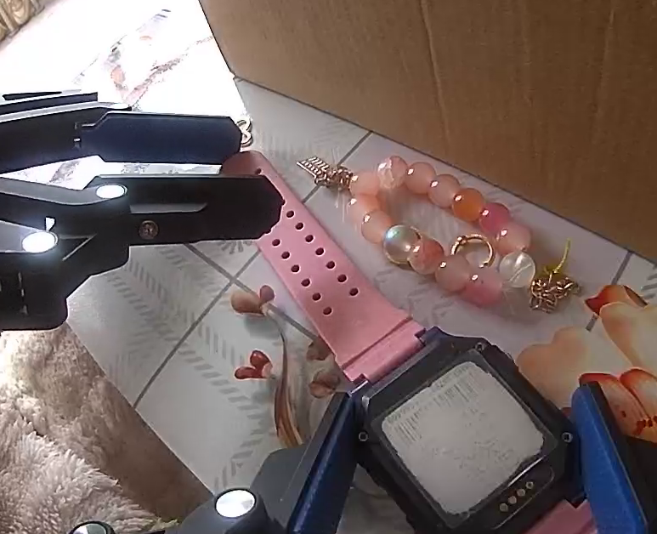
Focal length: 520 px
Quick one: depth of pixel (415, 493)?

Pixel (415, 493) sits about 10.5 cm away.

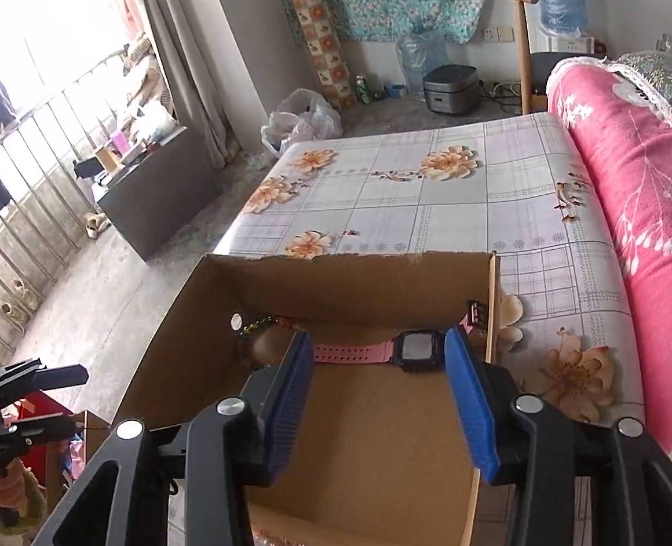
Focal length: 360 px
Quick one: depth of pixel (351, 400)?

Pixel (351, 400) sits about 33.1 cm away.

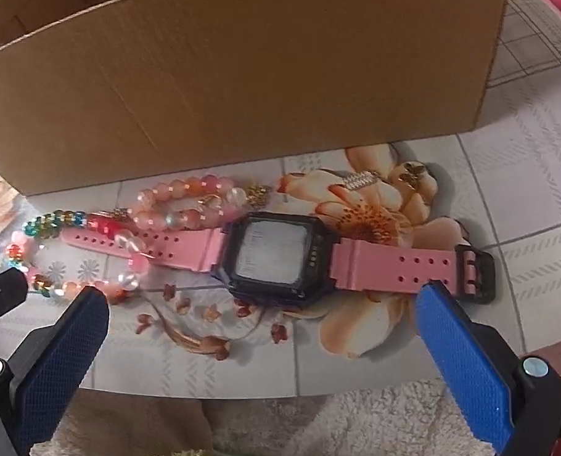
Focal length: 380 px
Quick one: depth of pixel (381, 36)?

Pixel (381, 36) sits about 13.4 cm away.

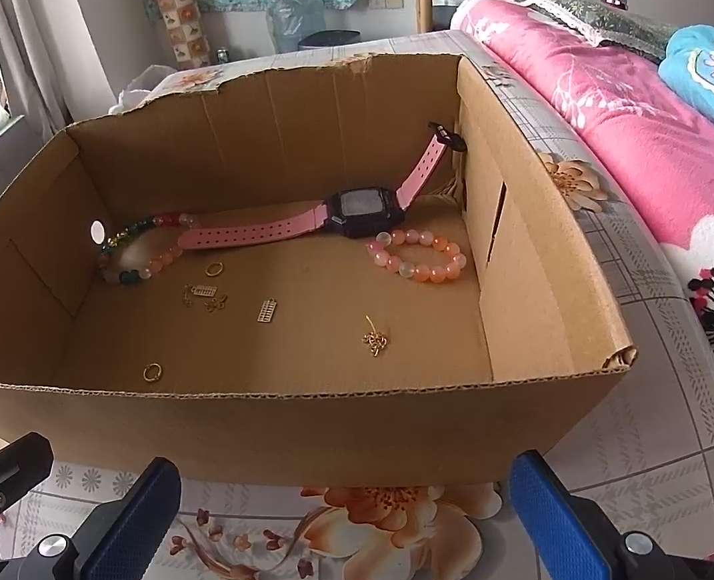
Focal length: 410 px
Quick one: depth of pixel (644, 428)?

Pixel (644, 428) sits about 16.5 cm away.

